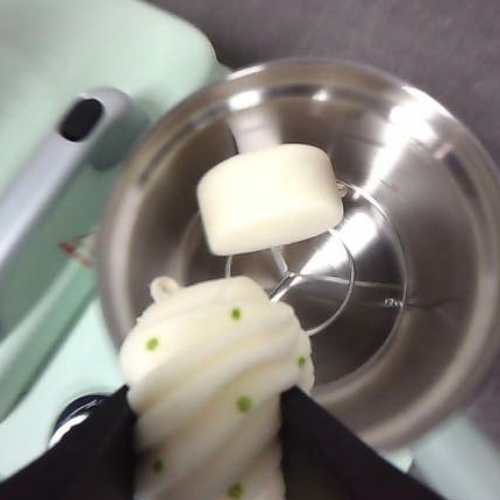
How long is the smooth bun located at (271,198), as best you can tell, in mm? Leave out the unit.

63

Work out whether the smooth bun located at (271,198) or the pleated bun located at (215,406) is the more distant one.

smooth bun

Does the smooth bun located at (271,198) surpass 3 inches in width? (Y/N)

N

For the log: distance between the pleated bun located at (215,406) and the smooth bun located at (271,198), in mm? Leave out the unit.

127

